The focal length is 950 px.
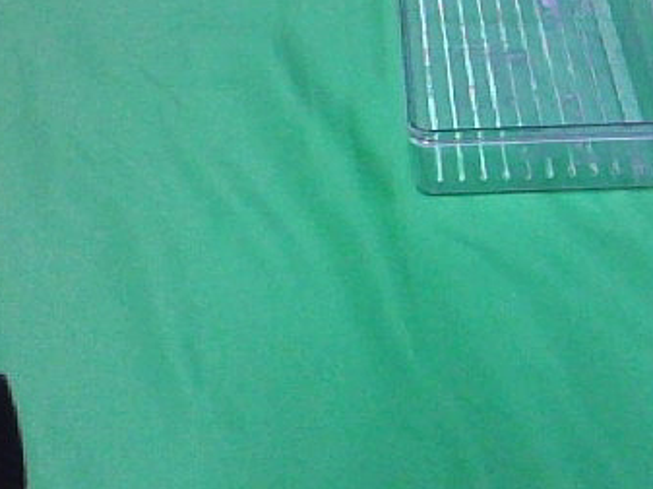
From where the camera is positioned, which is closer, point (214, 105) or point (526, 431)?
point (526, 431)

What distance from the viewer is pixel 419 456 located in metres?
0.38

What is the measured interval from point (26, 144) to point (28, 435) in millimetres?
158

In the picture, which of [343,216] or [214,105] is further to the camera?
[214,105]

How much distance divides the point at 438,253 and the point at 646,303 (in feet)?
0.31

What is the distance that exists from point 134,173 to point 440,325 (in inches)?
6.65

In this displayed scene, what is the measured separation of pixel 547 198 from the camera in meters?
0.45

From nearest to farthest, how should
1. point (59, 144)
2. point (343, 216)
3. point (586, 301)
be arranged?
point (586, 301) → point (343, 216) → point (59, 144)

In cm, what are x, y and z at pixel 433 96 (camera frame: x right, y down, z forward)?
(5.6, -7.8, 49.4)

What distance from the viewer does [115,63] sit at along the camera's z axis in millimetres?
519

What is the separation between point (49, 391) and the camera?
40.7 centimetres

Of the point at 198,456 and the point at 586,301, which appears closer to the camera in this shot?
the point at 198,456

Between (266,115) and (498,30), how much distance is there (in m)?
0.14

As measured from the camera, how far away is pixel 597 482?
0.37 metres

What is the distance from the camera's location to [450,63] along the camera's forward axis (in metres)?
0.51

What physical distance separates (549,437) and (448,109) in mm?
183

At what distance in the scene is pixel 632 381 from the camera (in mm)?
392

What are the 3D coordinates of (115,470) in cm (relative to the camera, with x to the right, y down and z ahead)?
(-8.1, 8.6, 38.5)

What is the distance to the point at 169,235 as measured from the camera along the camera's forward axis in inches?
17.70

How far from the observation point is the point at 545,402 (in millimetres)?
390

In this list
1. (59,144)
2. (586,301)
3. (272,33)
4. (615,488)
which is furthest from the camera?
(272,33)

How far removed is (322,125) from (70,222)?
129 mm

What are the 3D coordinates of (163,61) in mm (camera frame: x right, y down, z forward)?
(-87, -99, 518)
